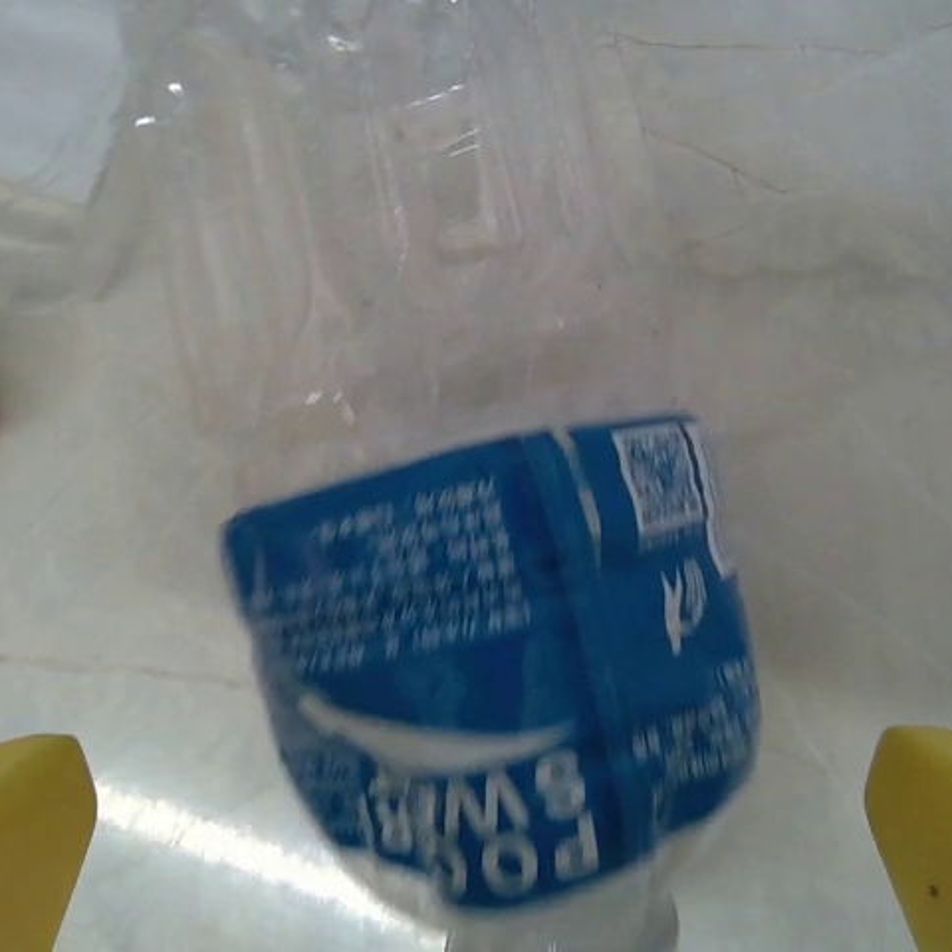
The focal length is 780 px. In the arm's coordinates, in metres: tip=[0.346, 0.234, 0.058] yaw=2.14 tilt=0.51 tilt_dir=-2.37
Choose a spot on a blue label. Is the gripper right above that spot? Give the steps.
Blue label: pixel (498, 625)
Spot straight below the gripper: (477, 772)
Gap right in the image ≈ 0.004 m
Gap up in the image ≈ 0.020 m
Image right, in the arm's axes = (cos(yaw), sin(yaw)) = (cos(2.14), sin(2.14)) = (-0.539, 0.842)
Image up, in the arm's axes = (-sin(yaw), cos(yaw)) = (-0.842, -0.539)
Move = gap right * image right + gap up * image up = 0.004 * (-0.539, 0.842) + 0.020 * (-0.842, -0.539) = (-0.019, -0.007) m
Goal = tip + move = (0.346, 0.234) + (-0.019, -0.007) = (0.327, 0.227) m
Length of the move = sqrt((-0.019)^2 + (-0.007)^2) = 0.02025 m
Lined up (within 0.02 m)? 0.02025 >= 0.02, so no
